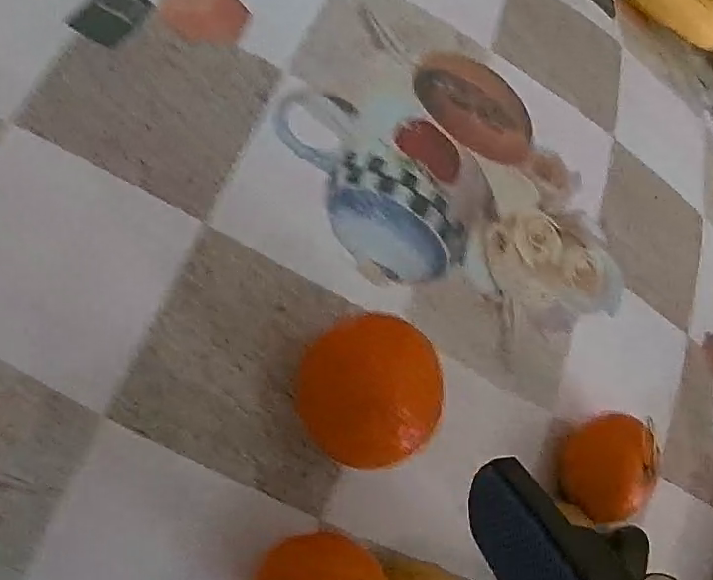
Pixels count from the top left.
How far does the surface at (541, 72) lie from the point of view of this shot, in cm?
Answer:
~23.8 centimeters
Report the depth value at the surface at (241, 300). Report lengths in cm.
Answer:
~16.8 centimeters
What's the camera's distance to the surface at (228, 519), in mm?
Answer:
~152 millimeters
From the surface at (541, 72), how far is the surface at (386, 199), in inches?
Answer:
~4.0 inches
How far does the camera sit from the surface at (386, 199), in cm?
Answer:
~19.4 centimeters
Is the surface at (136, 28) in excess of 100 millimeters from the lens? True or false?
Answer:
true
